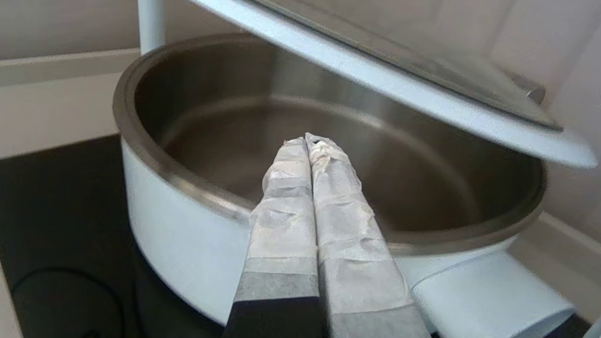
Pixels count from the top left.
[request] Give the pixel coordinates of a stub handle. If it isn't there, say "unknown".
[reply] 490,309
[request] Of the spot at pixel 445,259 and the spot at pixel 129,88, is the latter farther from the camera?
[reply] yes
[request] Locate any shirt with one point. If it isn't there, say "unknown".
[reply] unknown
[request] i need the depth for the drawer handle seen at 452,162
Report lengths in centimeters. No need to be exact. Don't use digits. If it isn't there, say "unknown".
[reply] unknown
